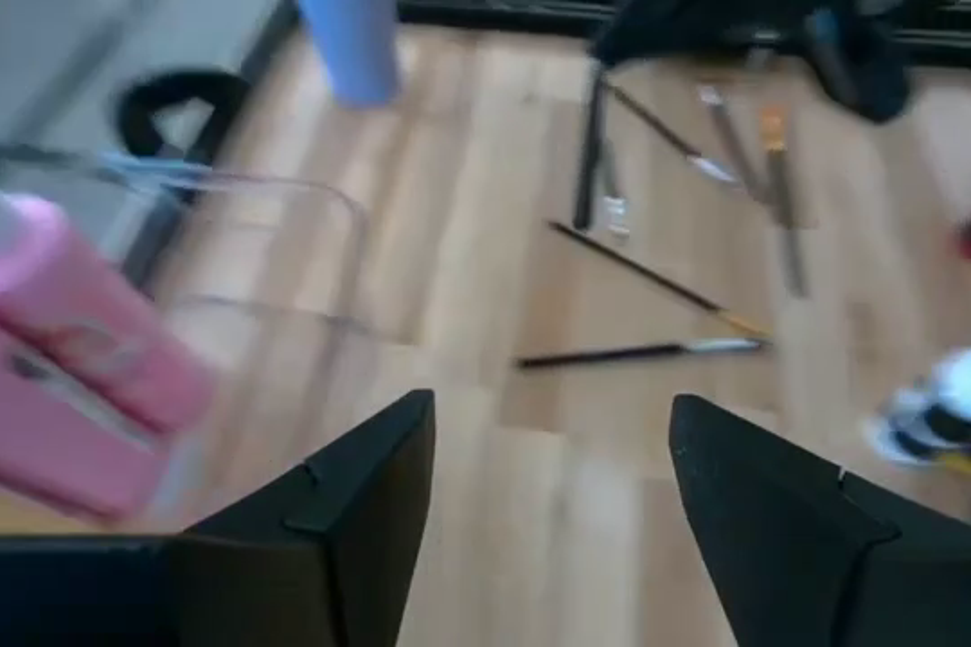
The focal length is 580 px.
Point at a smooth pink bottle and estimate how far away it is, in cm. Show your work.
Position in the image: (15, 261)
Edge pixels: (29, 343), (91, 248)
Apparent span = √((91 − 29)² + (343 − 248)²) = 113 px
Real span ≈ 4.5 cm
Distance = focal length × real span ÷ apparent span = 580 × 4.5 ÷ 113 = 23.1 cm
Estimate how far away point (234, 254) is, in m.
0.394
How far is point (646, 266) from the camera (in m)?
0.388
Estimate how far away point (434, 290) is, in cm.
37.9
